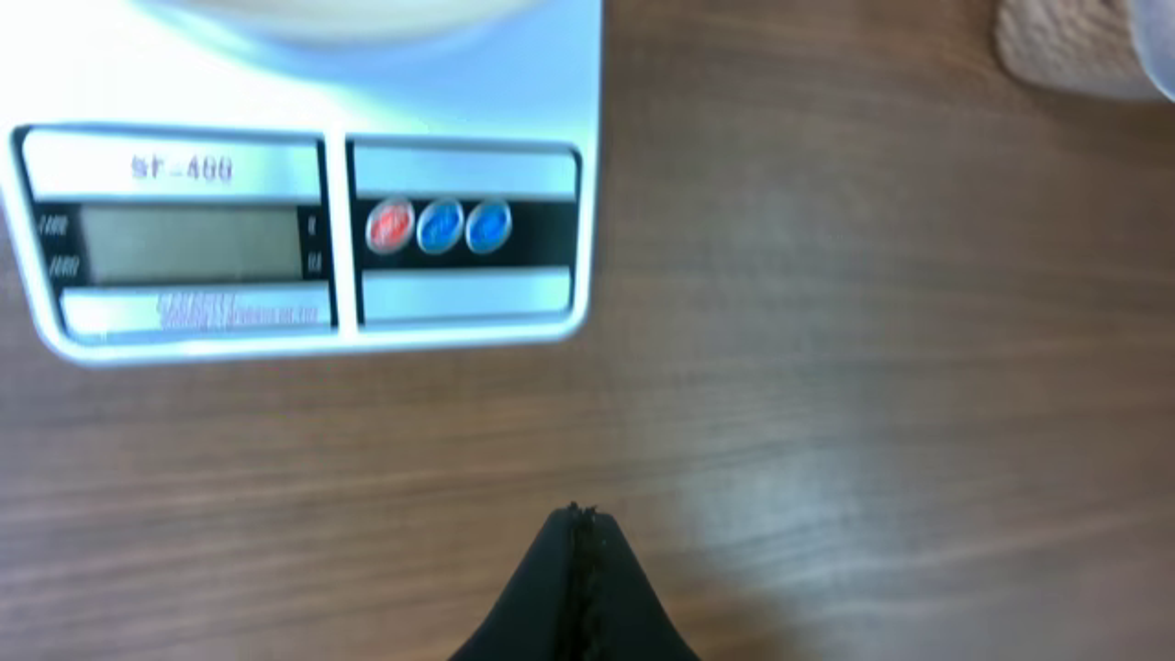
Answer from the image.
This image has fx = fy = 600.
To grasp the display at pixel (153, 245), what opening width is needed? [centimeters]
The width across the display at pixel (153, 245) works out to 2.0cm.
